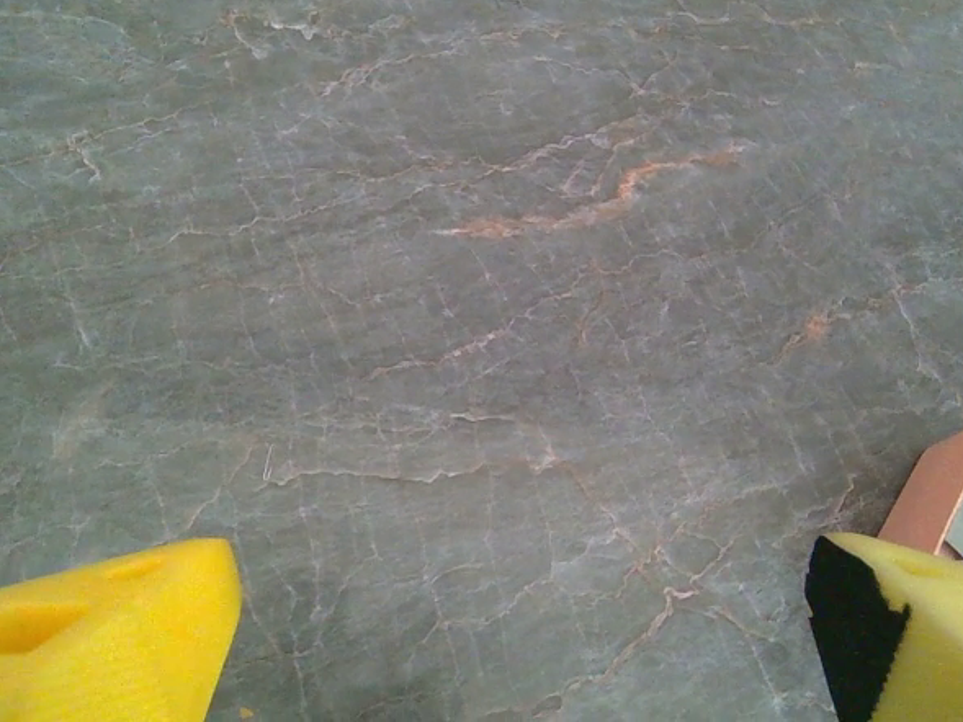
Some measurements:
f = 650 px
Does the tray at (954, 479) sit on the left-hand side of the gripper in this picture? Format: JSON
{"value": false}
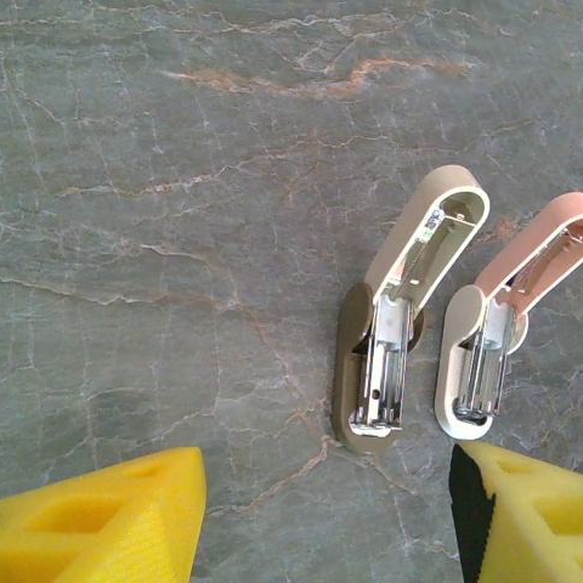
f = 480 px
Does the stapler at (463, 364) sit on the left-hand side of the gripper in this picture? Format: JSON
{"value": false}
